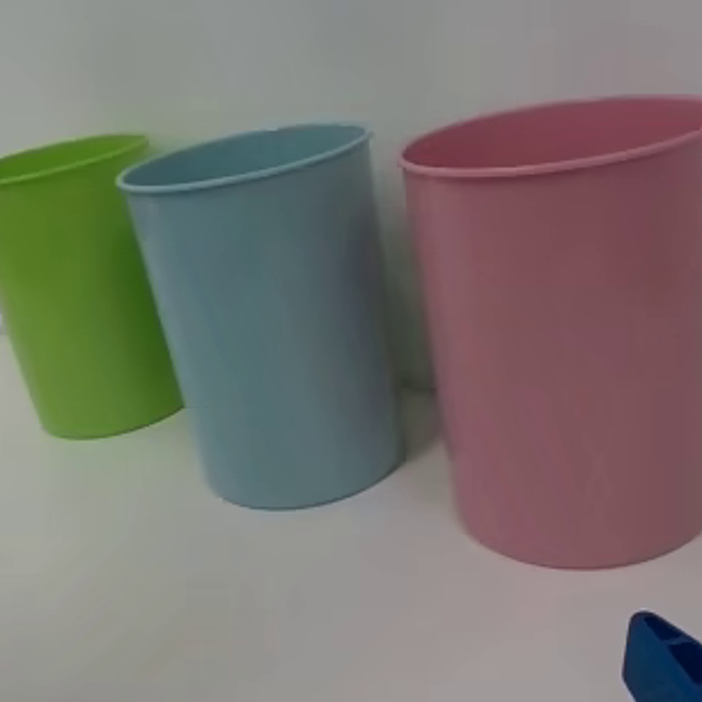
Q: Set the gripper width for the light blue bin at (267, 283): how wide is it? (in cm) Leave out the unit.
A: 13.8
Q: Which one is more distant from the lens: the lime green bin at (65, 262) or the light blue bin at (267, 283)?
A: lime green bin
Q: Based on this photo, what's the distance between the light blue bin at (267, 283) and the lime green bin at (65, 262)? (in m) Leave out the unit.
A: 0.230
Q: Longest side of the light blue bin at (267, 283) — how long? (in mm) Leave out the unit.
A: 264
